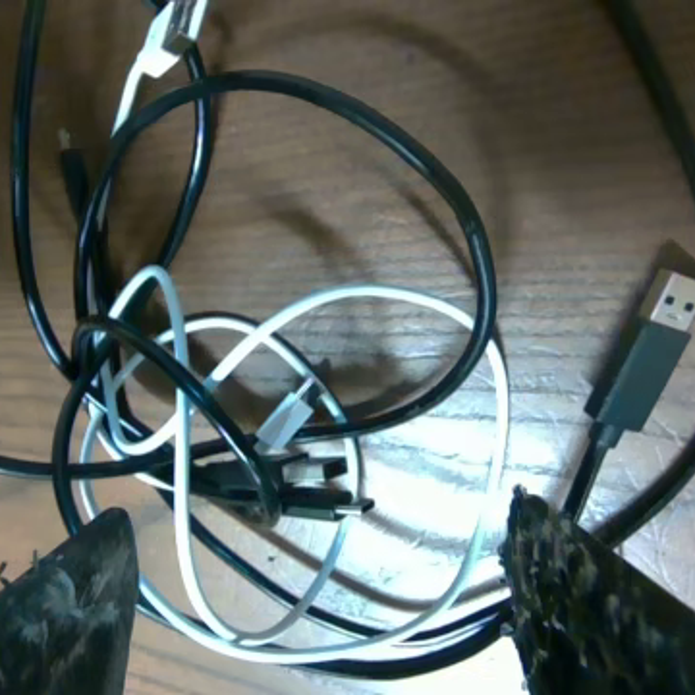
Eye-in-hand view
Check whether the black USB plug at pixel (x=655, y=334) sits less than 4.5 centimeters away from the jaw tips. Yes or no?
No.
